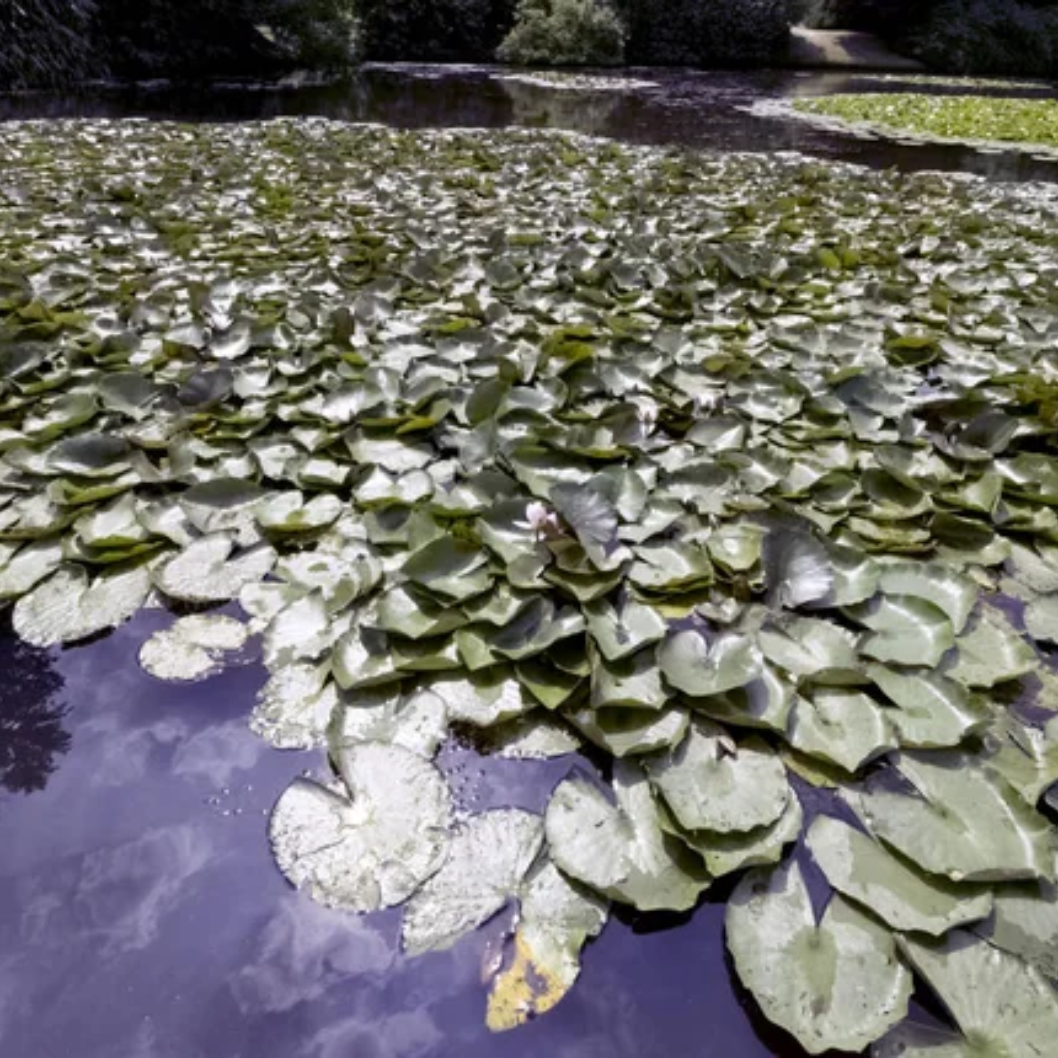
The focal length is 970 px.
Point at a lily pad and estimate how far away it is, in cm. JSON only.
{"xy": [365, 830], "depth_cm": 104.9}
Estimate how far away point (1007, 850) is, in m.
0.990
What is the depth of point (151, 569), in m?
1.419
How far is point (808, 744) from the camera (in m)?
1.130
